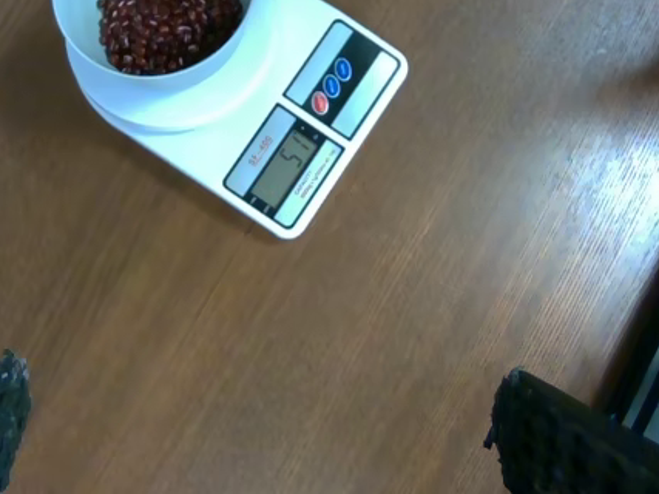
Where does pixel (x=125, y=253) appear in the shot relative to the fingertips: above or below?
Pixel (x=125, y=253) appears above the fingertips in the shot.

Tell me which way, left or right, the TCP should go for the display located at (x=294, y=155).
Right, no doubt.

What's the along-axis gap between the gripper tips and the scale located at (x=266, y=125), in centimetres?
26.0 centimetres from the fingertips.

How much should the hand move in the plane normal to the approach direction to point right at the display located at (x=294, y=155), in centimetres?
It's 1.7 centimetres right and 3.9 centimetres down.

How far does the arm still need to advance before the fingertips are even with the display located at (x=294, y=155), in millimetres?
Estimated 251 millimetres.

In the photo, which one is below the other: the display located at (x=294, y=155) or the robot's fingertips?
The robot's fingertips appear below the display located at (x=294, y=155) in the photo.

